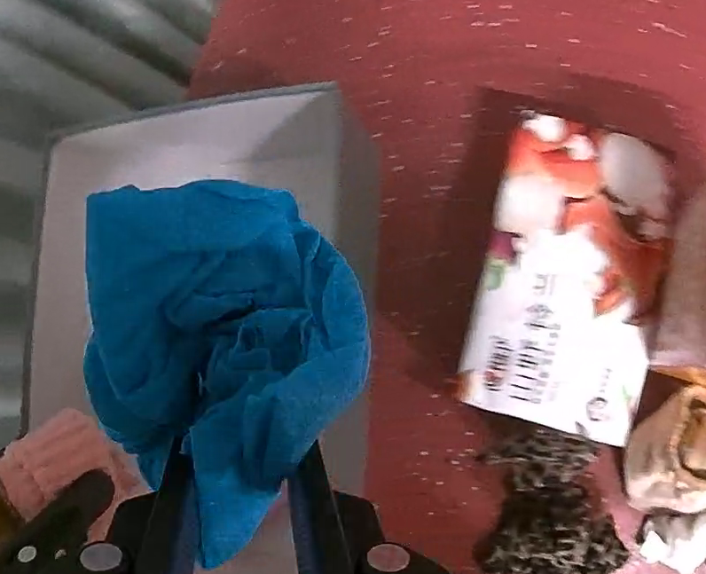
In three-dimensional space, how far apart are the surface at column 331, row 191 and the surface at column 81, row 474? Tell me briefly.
~6.5 inches
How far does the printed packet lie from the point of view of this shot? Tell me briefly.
Roughly 9.9 inches.
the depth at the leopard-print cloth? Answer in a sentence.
The camera can't see the leopard-print cloth from here.
